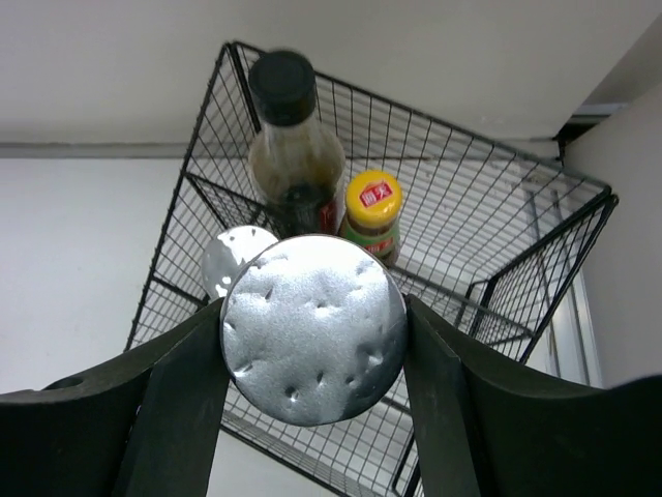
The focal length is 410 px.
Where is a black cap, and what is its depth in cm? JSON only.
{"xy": [281, 78], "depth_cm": 18.6}
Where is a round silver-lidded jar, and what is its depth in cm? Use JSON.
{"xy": [313, 313], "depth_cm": 11.8}
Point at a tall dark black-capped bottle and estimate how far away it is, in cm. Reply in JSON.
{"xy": [295, 155], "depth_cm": 23.6}
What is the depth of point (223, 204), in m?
0.326
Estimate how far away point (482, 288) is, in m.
0.442
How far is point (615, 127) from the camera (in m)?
0.452
